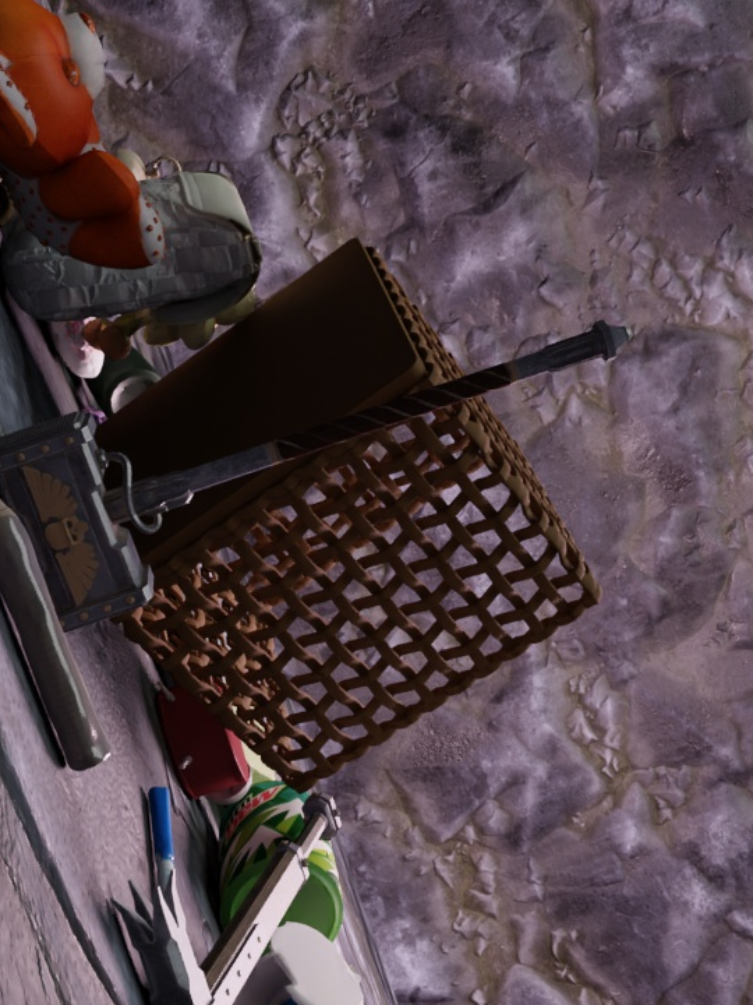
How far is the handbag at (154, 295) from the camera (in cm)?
88.5
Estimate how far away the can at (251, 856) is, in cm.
91.6
